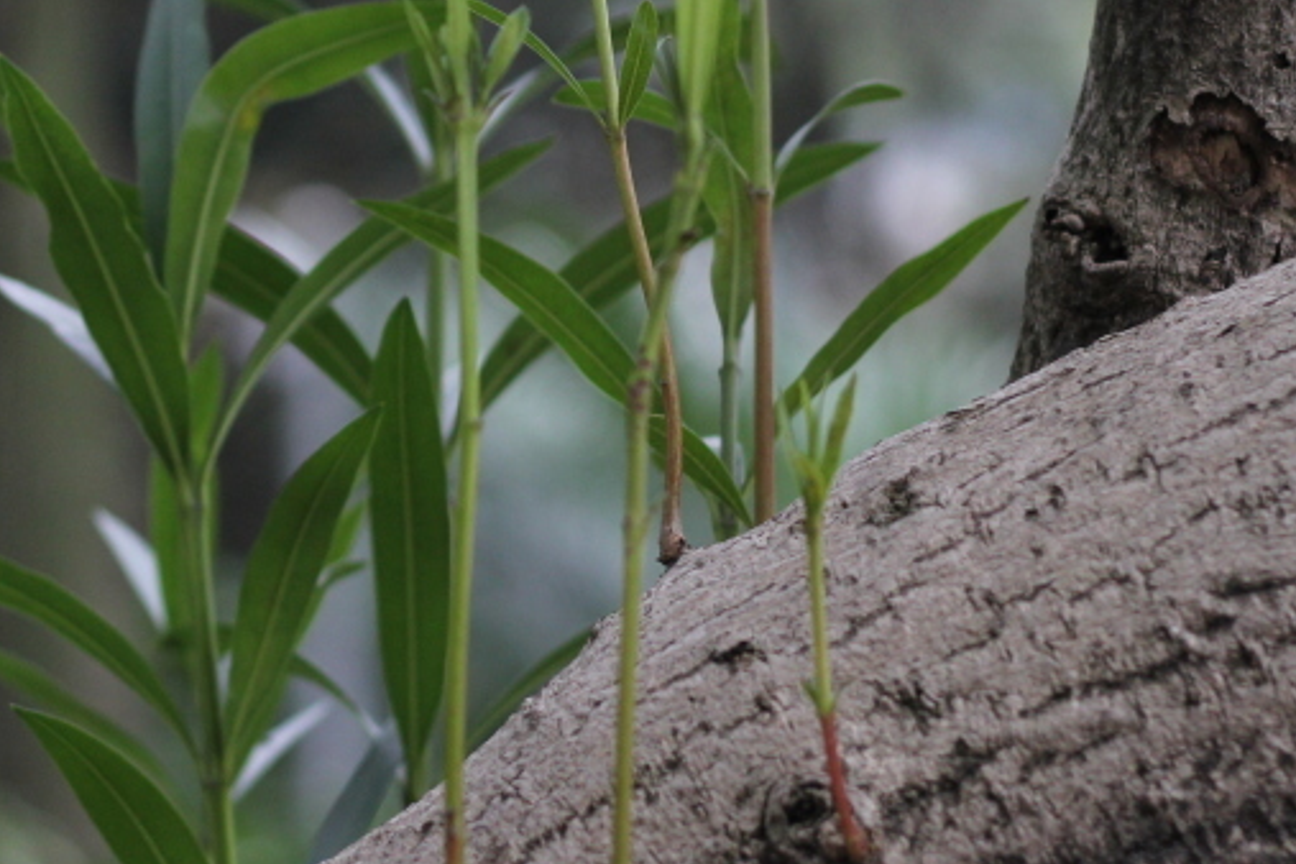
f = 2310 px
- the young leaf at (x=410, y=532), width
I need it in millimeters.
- Approximately 14 mm.
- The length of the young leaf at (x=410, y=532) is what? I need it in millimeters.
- Approximately 86 mm.
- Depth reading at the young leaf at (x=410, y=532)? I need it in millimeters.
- Approximately 428 mm.
